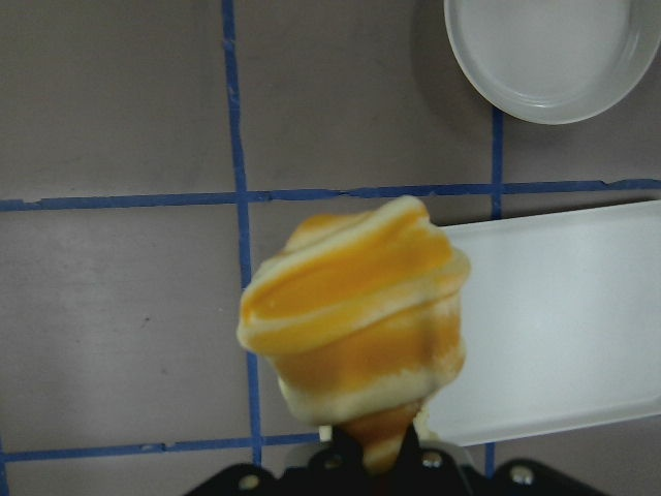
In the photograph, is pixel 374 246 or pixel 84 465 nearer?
pixel 374 246

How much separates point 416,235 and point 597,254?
0.423m

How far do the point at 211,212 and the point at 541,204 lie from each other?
310 mm

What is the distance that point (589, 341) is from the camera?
481 mm

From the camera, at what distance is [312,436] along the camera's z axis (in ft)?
1.559

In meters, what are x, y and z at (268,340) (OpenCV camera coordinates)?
(-0.016, 0.022, 0.116)

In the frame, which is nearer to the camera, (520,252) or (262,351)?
(262,351)

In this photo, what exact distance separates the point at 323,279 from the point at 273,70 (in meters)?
0.350

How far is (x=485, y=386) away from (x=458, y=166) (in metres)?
0.219

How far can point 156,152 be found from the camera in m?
0.423

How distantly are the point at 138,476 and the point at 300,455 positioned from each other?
16.82 inches

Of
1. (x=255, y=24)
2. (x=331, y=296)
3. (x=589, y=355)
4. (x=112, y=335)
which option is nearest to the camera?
(x=331, y=296)

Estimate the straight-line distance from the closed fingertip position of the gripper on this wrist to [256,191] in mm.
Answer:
306

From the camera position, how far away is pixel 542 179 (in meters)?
0.454

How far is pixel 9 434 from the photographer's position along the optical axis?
452 millimetres

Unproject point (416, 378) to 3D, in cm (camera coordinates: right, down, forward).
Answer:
(2.0, 3.1, 11.3)

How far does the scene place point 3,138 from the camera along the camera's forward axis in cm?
41.1

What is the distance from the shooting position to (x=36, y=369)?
1.458ft

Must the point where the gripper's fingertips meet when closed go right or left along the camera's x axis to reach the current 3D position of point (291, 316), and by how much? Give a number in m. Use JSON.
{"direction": "left", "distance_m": 0.021}

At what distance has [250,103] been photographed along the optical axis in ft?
1.388

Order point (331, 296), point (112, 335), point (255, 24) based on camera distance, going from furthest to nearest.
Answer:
point (112, 335), point (255, 24), point (331, 296)

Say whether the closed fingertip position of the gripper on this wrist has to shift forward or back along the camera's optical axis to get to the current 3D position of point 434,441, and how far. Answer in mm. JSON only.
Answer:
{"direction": "back", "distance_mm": 37}

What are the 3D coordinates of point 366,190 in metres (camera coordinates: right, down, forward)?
(0.031, -0.053, 0.443)

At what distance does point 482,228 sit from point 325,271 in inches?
14.44

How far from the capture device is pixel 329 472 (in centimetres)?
11.0

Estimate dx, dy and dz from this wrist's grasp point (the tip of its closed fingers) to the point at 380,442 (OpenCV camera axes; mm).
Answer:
(0, -11, -45)

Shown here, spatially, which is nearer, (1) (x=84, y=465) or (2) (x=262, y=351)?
(2) (x=262, y=351)
